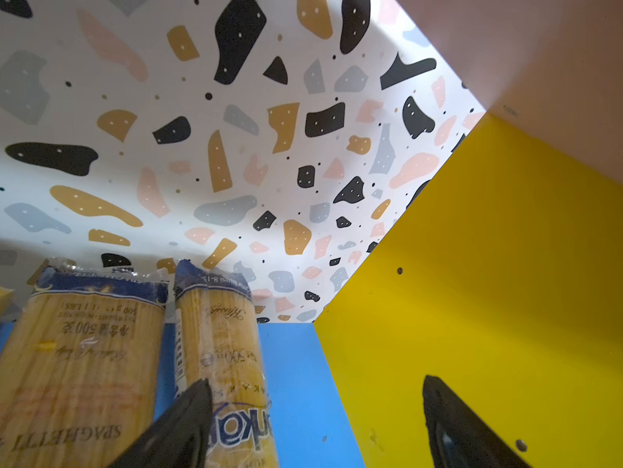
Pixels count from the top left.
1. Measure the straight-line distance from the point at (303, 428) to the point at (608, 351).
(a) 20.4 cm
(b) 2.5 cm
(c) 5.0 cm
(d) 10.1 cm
a
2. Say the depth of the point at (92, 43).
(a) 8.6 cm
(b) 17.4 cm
b
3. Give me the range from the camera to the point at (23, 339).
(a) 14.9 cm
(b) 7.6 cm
a
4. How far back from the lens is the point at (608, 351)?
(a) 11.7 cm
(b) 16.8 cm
a
